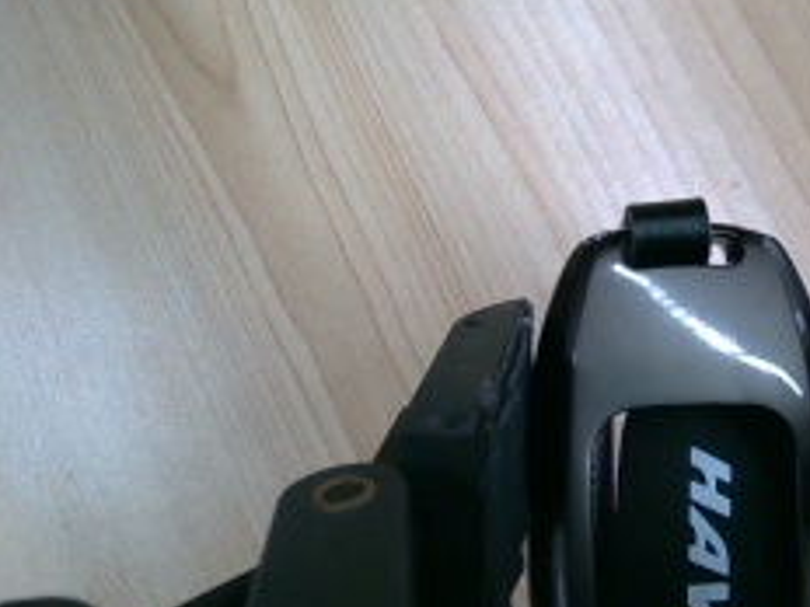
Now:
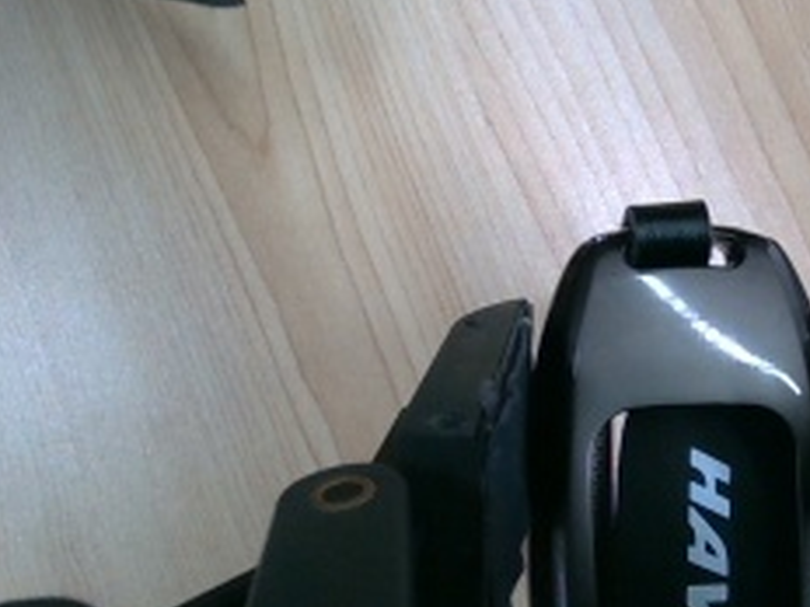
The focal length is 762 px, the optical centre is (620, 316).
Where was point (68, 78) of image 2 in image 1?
[42, 34]
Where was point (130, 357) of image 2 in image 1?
[115, 292]
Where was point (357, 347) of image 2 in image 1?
[331, 268]
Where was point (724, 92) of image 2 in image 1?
out of view
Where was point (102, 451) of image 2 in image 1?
[93, 383]
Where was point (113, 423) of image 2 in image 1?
[102, 356]
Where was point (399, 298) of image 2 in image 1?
[369, 219]
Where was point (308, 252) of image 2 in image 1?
[279, 182]
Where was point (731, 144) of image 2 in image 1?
[687, 49]
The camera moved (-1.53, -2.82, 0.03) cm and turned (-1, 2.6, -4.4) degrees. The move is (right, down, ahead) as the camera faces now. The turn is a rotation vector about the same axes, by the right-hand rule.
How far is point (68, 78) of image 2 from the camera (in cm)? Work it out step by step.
In image 1: (42, 34)
Lens distortion: small
Corrected for the turn = (42, 34) rotated by (1, -2.6, 4.4) degrees = (6, -39)
Parallax in y = -39 - 78 = -117 px
Pixels from centre = -39 - 316 = -355 px
Depth = (focal length * move down - pixels from centre * move ahead) / parallax = (762 * (-2.82) - (-355) * 0.03) / (-117) = (-2148.84 - (-10.65)) / (-117) = -2138.19 / (-117) = 18.3 cm
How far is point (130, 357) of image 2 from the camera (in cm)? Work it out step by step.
In image 1: (115, 292)
Lens distortion: small
Corrected for the turn = (115, 292) rotated by (1, -2.6, 4.4) degrees = (67, 236)
Parallax in y = 236 - 357 = -121 px
Pixels from centre = 236 - 316 = -80 px
Depth = (focal length * move down - pixels from centre * move ahead) / parallax = (762 * (-2.82) - (-80) * 0.03) / (-121) = (-2148.84 - (-2.4)) / (-121) = -2146.44 / (-121) = 17.7 cm
